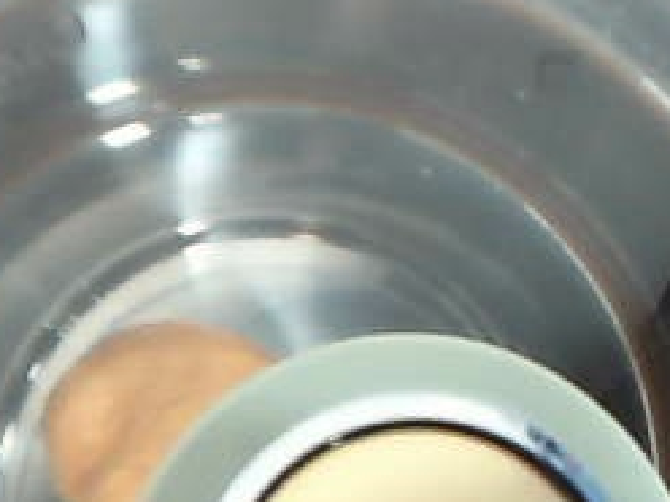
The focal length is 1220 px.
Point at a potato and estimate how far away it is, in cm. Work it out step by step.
Pixel: (139, 425)
Endpoints: (65, 501), (200, 325)
Apparent size = sqrt((200 - 65)^2 + (501 - 325)^2) = 222 px
Actual size: about 4.6 cm
Distance = focal length * actual size / apparent size = 1220 * 4.6 / 222 = 25.3 cm
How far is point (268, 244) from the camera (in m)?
0.273
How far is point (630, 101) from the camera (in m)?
0.233
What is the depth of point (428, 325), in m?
0.276
